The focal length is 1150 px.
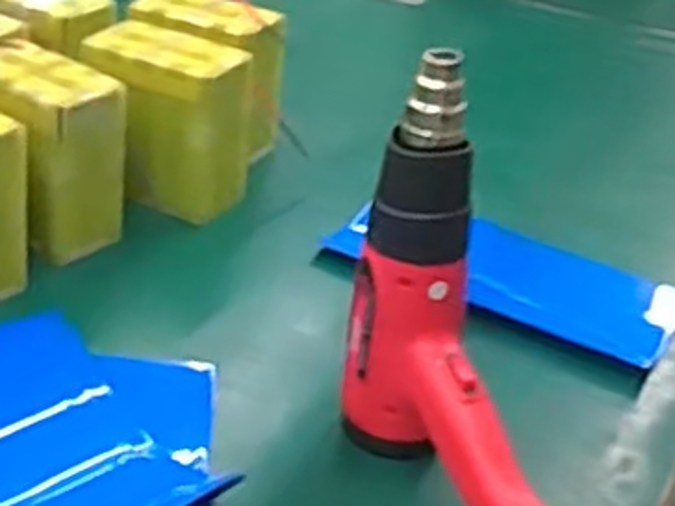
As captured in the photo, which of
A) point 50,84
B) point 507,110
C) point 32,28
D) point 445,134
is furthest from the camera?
point 507,110

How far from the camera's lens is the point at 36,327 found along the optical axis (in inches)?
32.33

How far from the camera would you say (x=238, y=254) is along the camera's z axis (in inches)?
40.91

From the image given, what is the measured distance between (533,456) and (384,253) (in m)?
0.201

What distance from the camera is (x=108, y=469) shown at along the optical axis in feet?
2.170

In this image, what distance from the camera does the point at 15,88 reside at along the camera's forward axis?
0.871m

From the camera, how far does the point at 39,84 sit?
0.883 m

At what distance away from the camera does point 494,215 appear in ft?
3.657

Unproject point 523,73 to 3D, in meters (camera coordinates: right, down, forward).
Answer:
(0.227, -0.222, 1.403)

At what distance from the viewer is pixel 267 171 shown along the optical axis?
108.3 centimetres

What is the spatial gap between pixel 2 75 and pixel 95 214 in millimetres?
138

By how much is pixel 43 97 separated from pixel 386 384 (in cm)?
35.0

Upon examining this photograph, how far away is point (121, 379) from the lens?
30.21 inches

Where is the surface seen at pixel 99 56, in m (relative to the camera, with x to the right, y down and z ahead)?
(-0.203, -0.168, 0.952)

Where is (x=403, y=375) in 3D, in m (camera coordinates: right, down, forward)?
(0.040, 0.074, 0.725)

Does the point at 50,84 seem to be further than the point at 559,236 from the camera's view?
No

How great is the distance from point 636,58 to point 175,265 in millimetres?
779

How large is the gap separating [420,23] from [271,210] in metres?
0.563

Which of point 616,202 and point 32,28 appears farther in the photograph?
point 616,202

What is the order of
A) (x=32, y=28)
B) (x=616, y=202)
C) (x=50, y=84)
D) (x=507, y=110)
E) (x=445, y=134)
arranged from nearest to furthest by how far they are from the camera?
(x=445, y=134)
(x=50, y=84)
(x=32, y=28)
(x=616, y=202)
(x=507, y=110)

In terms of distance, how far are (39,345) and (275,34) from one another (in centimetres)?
39.6

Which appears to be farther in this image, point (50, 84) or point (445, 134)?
point (50, 84)

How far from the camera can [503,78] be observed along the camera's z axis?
1.377 metres
